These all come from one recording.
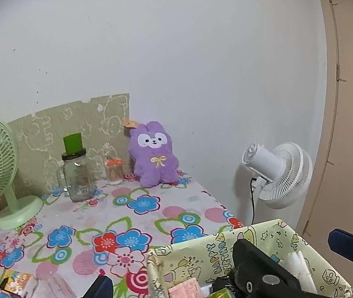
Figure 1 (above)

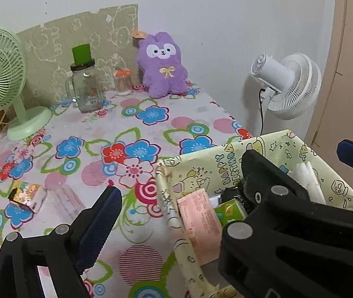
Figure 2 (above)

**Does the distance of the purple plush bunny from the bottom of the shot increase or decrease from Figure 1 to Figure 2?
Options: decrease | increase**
increase

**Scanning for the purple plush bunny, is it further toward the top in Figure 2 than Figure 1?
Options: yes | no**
yes

